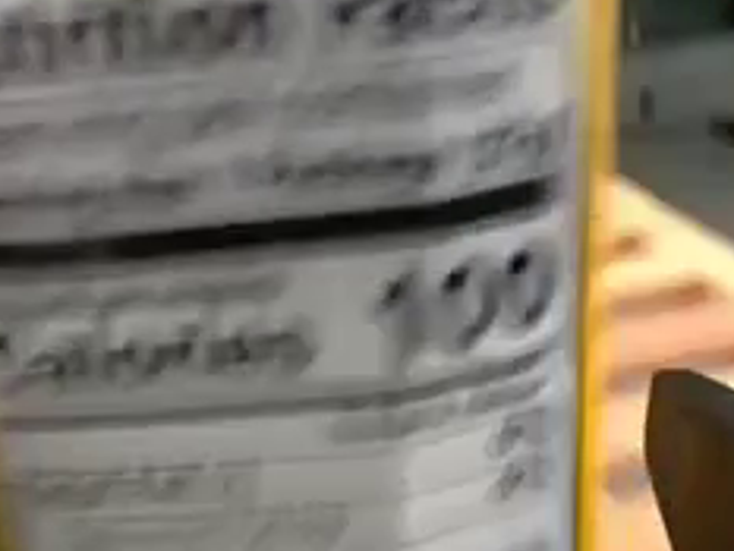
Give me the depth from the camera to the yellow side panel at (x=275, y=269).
5.4 cm.

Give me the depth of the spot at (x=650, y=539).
16.3 cm.

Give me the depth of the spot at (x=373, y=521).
6.2 cm.

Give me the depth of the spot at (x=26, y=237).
5.3 cm.

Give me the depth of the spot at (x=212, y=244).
5.3 cm.

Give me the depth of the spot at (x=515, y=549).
6.5 cm.

